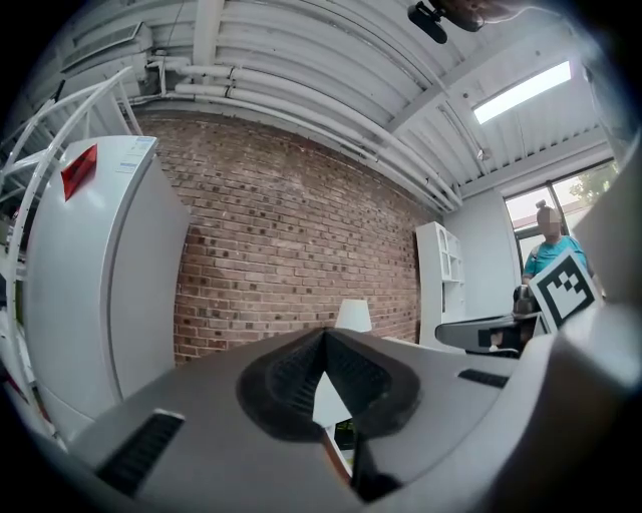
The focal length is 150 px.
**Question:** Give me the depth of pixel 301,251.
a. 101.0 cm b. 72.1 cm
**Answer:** a

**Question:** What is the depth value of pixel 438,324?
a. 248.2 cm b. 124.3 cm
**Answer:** b

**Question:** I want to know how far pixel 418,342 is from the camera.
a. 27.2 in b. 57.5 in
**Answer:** b

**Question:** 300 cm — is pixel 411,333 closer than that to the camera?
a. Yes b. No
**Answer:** a

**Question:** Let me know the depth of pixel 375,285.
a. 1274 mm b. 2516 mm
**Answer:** a

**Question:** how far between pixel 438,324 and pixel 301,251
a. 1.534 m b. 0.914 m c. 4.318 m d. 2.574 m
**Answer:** a

